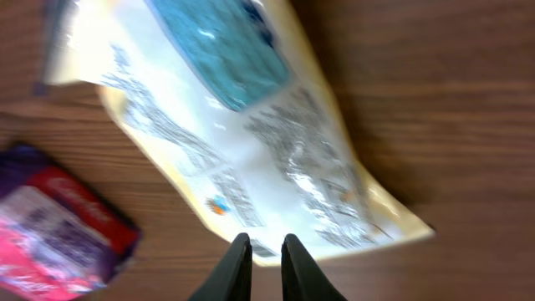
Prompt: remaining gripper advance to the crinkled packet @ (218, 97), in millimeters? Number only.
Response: 49

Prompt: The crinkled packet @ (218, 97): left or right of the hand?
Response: left

